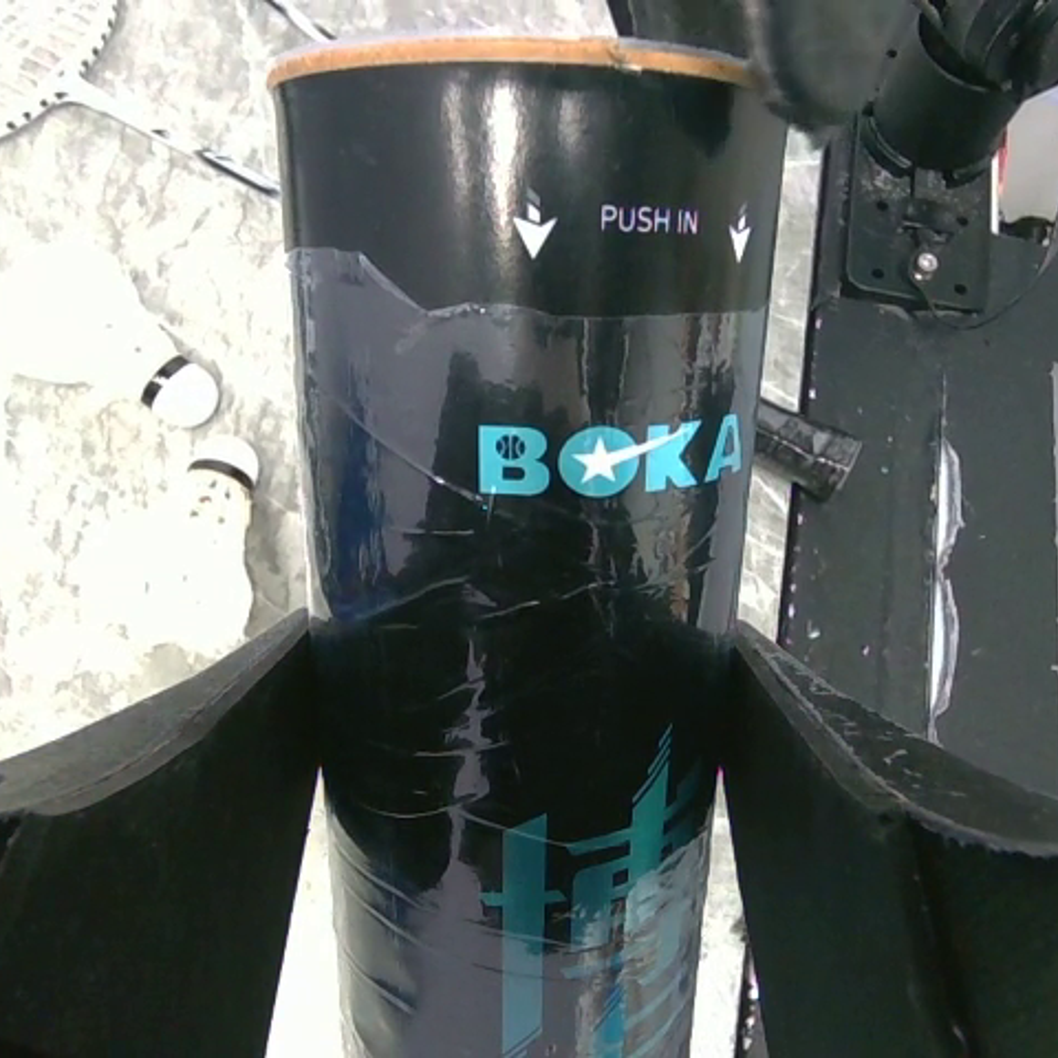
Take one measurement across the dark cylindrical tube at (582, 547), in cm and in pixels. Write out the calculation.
Actual size ≈ 5.8 cm
Edges: (311, 547), (741, 547)
Apparent size = 741 - 311 = 430 px
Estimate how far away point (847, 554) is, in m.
0.37
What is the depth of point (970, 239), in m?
0.42
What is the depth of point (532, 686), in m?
0.10
